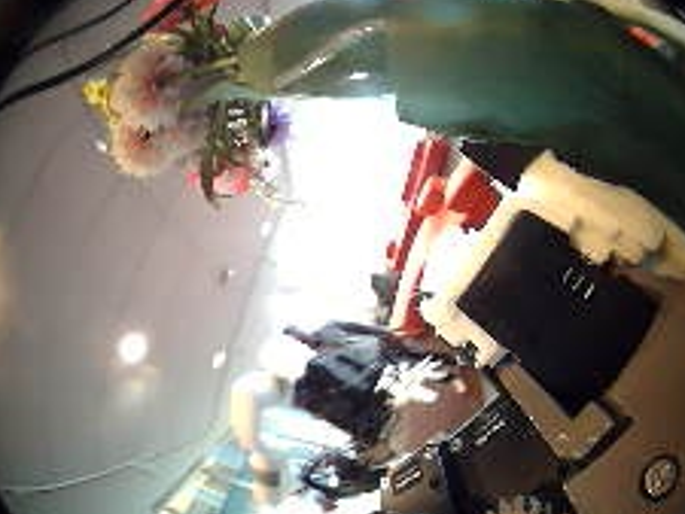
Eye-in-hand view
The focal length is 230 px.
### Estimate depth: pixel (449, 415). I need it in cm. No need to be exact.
around 173cm

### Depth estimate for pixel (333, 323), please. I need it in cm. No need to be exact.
around 190cm

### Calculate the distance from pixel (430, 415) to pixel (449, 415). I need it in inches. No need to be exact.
around 16in

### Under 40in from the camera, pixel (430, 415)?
no

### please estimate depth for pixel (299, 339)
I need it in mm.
around 1798mm

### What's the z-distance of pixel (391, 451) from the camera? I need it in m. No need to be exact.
around 0.25m

